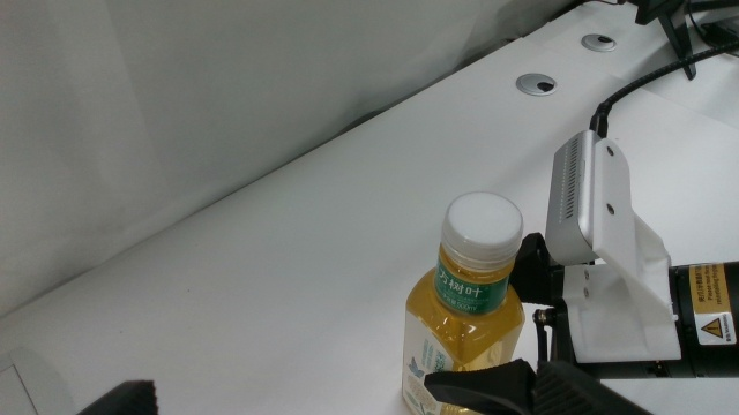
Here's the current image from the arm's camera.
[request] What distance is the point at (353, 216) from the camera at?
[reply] approx. 19.4in
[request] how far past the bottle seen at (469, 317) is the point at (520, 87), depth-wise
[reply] approx. 13.5in
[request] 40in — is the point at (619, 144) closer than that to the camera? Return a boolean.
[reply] true
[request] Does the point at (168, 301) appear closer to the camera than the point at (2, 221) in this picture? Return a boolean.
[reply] false
